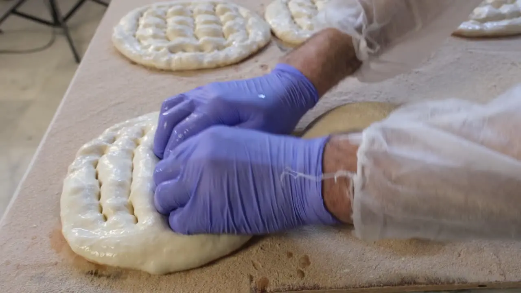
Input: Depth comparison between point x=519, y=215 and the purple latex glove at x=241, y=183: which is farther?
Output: the purple latex glove at x=241, y=183
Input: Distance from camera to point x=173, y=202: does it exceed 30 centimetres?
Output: yes
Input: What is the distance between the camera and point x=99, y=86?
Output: 75 centimetres
